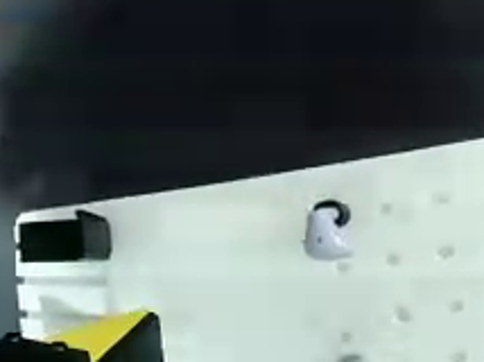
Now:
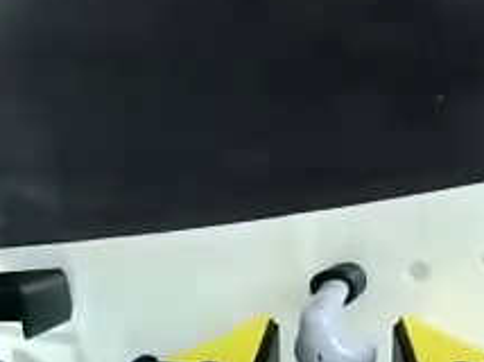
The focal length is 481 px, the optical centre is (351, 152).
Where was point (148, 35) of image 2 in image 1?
[190, 43]
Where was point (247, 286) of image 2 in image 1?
[259, 223]
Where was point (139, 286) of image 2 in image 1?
[169, 229]
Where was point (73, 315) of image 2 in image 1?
[111, 258]
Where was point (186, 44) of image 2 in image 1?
[221, 51]
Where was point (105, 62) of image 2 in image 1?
[152, 62]
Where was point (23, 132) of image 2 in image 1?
[71, 115]
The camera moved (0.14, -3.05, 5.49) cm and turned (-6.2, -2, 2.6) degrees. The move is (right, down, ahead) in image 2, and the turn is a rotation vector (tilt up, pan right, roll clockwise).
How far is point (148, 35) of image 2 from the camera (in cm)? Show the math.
Same point in image 1: (190, 43)
Lens distortion: too large to triangulate
Estimated depth ≈ 16.5 cm
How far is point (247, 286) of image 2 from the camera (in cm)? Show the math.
Same point in image 1: (259, 223)
Lens distortion: too large to triangulate
Estimated depth ≈ 13.7 cm
